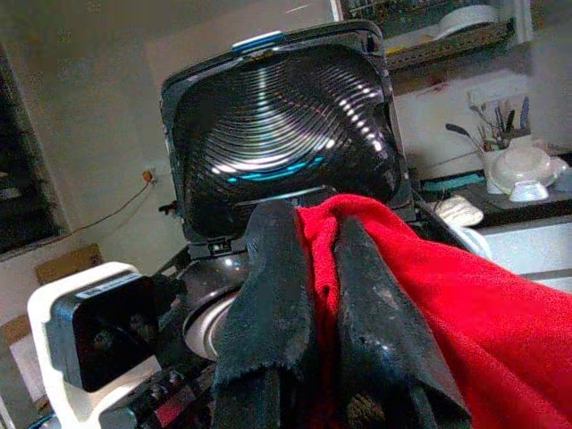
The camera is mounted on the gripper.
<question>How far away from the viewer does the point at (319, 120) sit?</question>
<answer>0.702 m</answer>
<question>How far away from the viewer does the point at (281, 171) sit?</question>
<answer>0.719 m</answer>
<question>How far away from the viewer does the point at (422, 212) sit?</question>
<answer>0.715 m</answer>
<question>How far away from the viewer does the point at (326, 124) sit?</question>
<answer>0.701 m</answer>
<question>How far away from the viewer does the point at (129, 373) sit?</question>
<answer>0.174 m</answer>
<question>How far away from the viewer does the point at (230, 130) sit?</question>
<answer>0.734 m</answer>
